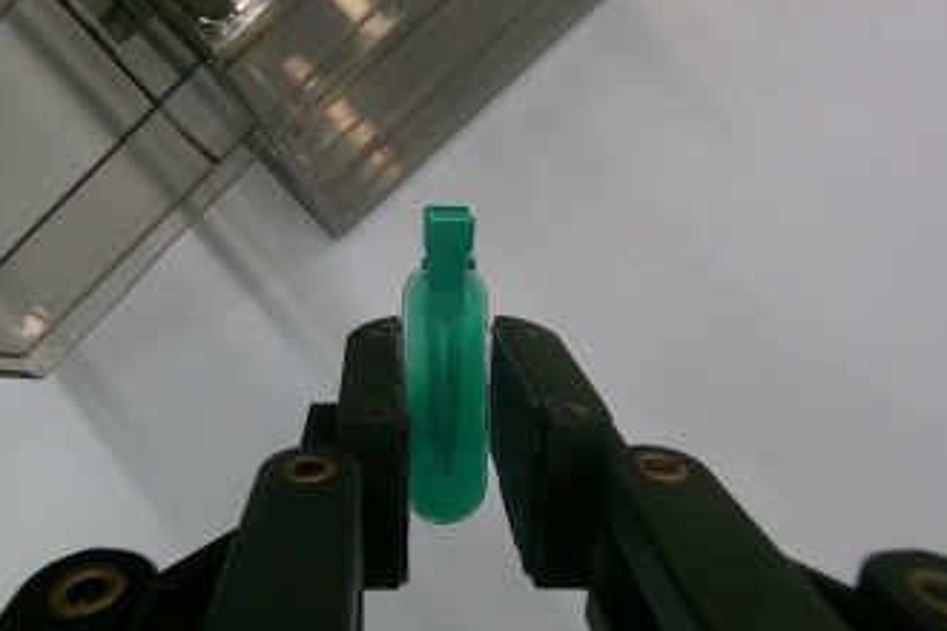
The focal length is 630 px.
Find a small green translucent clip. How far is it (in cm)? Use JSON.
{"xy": [449, 382], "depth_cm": 8.9}
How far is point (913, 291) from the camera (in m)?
0.18
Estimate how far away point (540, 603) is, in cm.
18.5
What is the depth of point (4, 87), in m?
0.24
